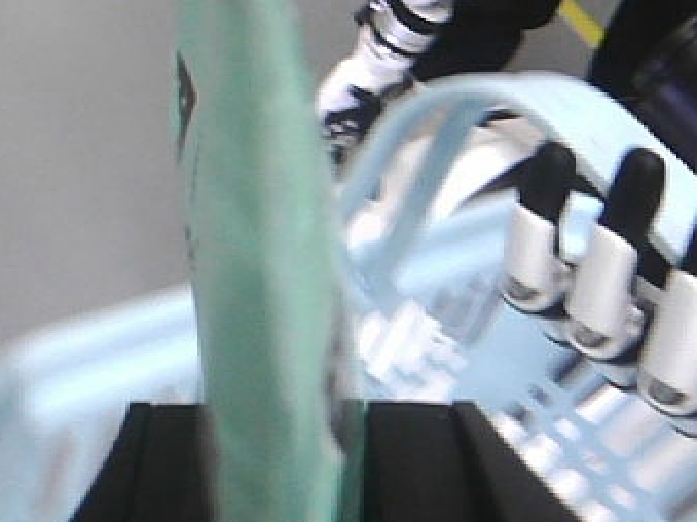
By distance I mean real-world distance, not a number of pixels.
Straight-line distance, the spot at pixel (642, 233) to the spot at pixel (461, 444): 23.5 centimeters.
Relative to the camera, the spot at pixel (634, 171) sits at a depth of 32.9 centimeters.
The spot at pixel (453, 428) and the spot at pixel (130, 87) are 140.8 centimeters apart.
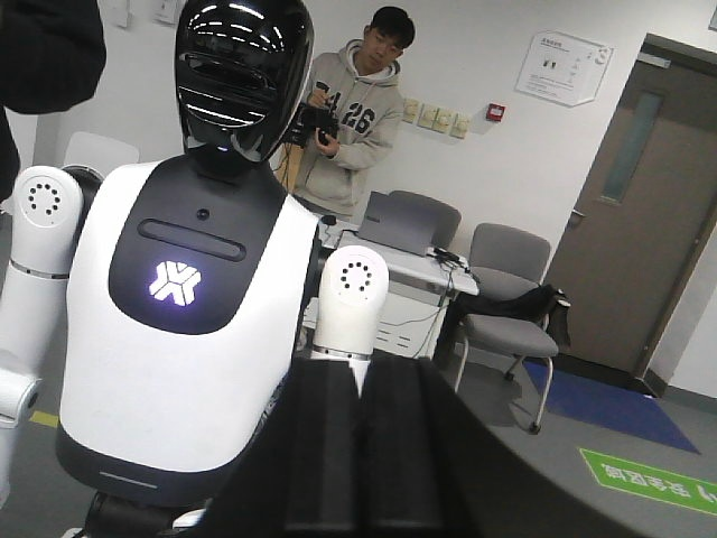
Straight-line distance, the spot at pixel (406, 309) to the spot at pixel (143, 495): 168.8 centimeters.
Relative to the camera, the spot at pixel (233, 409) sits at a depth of 70.7 centimeters.
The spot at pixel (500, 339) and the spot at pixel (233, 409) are 218.3 centimeters apart.
